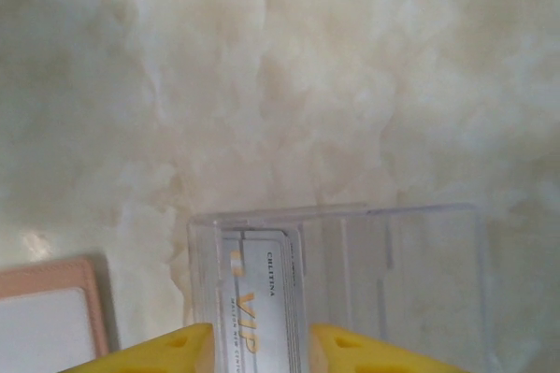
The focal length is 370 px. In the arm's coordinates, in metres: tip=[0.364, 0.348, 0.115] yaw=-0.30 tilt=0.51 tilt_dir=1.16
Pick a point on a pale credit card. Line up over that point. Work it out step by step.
Pale credit card: at (258, 293)
Going straight down, the gripper lands at: (252, 295)
Gap right in the picture ≈ 0.003 m
Gap up in the picture ≈ 0.001 m
Picture right, in the arm's axes = (cos(yaw), sin(yaw)) = (cos(-0.30), sin(-0.30)) = (0.955, -0.296)
Picture up, in the arm's axes = (-sin(yaw), cos(yaw)) = (0.296, 0.955)
Move = gap right × picture right + gap up × picture up = 0.003 × (0.955, -0.296) + 0.001 × (0.296, 0.955) = (0.003, 0.000) m
New position = tip + move = (0.364, 0.348) + (0.003, 0.000) = (0.367, 0.348) m
Distance to move = √(0.003² + 0.000²) = 0.003 m
Already lined up (within 0.02 m)? 0.003 < 0.02, so yes
